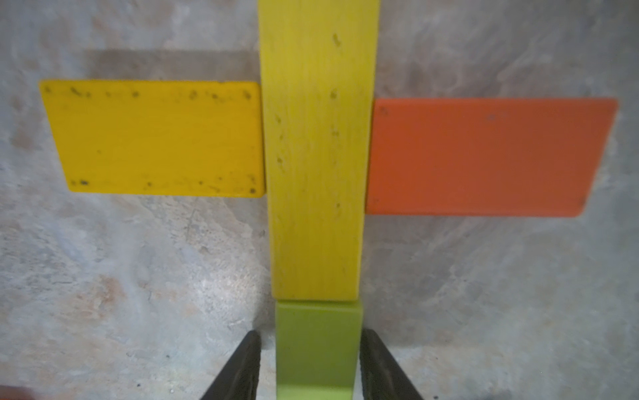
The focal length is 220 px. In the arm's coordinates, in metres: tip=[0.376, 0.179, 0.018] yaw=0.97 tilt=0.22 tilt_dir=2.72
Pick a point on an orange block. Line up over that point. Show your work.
Orange block: pixel (464, 156)
Where the gripper would land: (311, 340)
Offset right in the picture ≈ 0.043 m
Offset up in the picture ≈ 0.072 m
Picture right, in the arm's axes = (cos(yaw), sin(yaw)) = (cos(0.97), sin(0.97)) = (0.565, 0.825)
Picture up, in the arm's axes = (-sin(yaw), cos(yaw)) = (-0.825, 0.565)
Move = offset right * picture right + offset up * picture up = 0.043 * (0.565, 0.825) + 0.072 * (-0.825, 0.565) = (-0.035, 0.076) m
Goal = tip + move = (0.376, 0.179) + (-0.035, 0.076) = (0.341, 0.255) m
Length of the move = sqrt((-0.035)^2 + 0.076^2) = 0.084 m
Lined up before moving (within 0.02 m)? 0.084 >= 0.02, so no
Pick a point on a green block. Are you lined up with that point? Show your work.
Green block: pixel (318, 328)
Where the gripper would land: (311, 340)
Offset right in the picture ≈ 0.003 m
Offset up in the picture ≈ 0.018 m
Picture right, in the arm's axes = (cos(yaw), sin(yaw)) = (cos(0.97), sin(0.97)) = (0.565, 0.825)
Picture up, in the arm's axes = (-sin(yaw), cos(yaw)) = (-0.825, 0.565)
Move = offset right * picture right + offset up * picture up = 0.003 * (0.565, 0.825) + 0.018 * (-0.825, 0.565) = (-0.013, 0.013) m
Goal = tip + move = (0.376, 0.179) + (-0.013, 0.013) = (0.363, 0.192) m
Length of the move = sqrt((-0.013)^2 + 0.013^2) = 0.018 m
Lined up (within 0.02 m)? 0.018 < 0.02, so yes
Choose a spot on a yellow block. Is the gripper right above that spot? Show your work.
Yellow block: pixel (145, 138)
Where the gripper would land: (311, 340)
Offset right in the picture ≈ -0.047 m
Offset up in the picture ≈ 0.076 m
Picture right, in the arm's axes = (cos(yaw), sin(yaw)) = (cos(0.97), sin(0.97)) = (0.565, 0.825)
Picture up, in the arm's axes = (-sin(yaw), cos(yaw)) = (-0.825, 0.565)
Move = offset right * picture right + offset up * picture up = -0.047 * (0.565, 0.825) + 0.076 * (-0.825, 0.565) = (-0.089, 0.004) m
Goal = tip + move = (0.376, 0.179) + (-0.089, 0.004) = (0.287, 0.183) m
Length of the move = sqrt((-0.089)^2 + 0.004^2) = 0.089 m
Lined up (within 0.02 m)? 0.089 >= 0.02, so no
